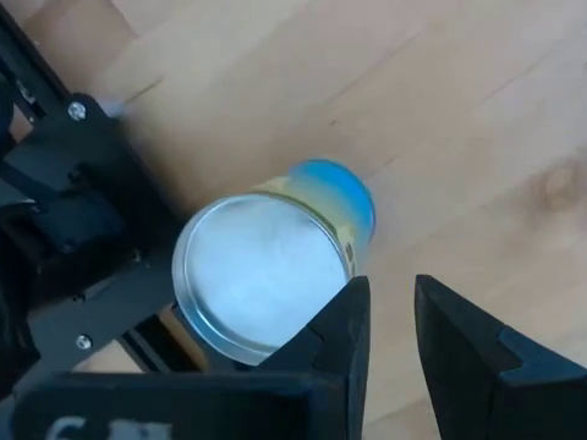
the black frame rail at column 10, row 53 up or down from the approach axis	up
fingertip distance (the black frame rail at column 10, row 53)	0.265 m
